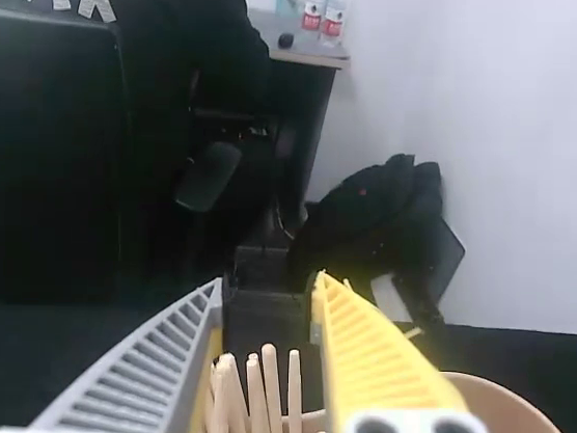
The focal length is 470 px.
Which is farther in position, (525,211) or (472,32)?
(472,32)

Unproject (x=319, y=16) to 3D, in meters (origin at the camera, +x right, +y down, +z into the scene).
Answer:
(0.103, -0.676, 1.582)

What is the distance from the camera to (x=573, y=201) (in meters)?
0.828

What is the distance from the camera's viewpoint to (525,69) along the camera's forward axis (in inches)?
38.54

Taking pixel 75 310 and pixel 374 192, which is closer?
pixel 75 310

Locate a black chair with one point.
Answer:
(216, 172)

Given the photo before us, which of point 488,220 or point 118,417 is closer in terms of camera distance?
point 118,417

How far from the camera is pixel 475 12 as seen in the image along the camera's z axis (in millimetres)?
1155

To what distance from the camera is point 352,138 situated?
67.85 inches

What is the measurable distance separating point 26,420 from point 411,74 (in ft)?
4.492

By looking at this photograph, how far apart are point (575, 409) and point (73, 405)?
1.715 ft

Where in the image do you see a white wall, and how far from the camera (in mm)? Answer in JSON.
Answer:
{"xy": [516, 115], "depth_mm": 995}

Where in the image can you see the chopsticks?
(272, 401)

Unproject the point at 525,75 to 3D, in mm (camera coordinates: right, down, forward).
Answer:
(486, -290, 977)

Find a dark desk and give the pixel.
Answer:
[303, 58]

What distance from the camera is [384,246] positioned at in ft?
4.112

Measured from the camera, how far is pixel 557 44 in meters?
0.902

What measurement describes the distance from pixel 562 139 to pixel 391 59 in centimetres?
77.2

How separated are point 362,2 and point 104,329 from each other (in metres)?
1.471

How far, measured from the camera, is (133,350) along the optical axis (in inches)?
3.63

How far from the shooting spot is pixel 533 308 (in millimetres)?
894
